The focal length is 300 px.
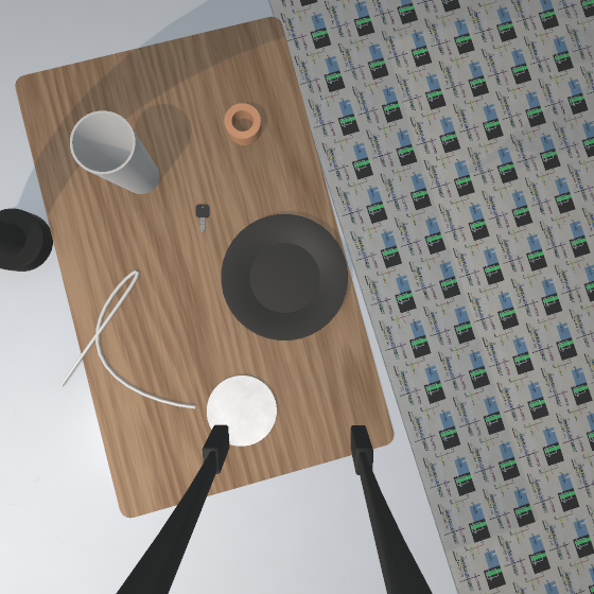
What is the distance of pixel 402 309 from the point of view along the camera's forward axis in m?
1.305

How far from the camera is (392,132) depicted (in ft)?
4.365

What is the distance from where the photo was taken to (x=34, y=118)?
0.463 metres

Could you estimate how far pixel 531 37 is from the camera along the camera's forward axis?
1359 millimetres

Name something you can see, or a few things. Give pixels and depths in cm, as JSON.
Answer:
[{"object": "plate", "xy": [284, 277], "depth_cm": 45.9}, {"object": "key", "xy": [202, 214], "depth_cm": 46.0}, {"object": "coaster", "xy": [243, 408], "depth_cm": 45.1}, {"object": "cup", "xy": [110, 149], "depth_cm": 42.1}]

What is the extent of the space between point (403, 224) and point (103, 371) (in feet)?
4.007

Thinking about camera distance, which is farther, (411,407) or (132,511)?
(411,407)

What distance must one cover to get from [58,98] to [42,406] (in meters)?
0.467

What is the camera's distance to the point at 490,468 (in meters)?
1.291

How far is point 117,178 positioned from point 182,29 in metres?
0.286

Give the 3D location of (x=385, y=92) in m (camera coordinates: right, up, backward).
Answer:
(0.389, 0.896, -1.336)

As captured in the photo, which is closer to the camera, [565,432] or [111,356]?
[111,356]

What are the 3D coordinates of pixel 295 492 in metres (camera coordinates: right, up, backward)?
(-0.002, -0.292, -0.454)

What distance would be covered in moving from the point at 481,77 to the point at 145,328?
170.7 cm

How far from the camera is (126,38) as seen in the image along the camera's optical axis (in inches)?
18.58

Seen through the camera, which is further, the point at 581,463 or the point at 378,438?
the point at 581,463

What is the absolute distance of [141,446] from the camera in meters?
0.450

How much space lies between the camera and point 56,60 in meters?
0.468
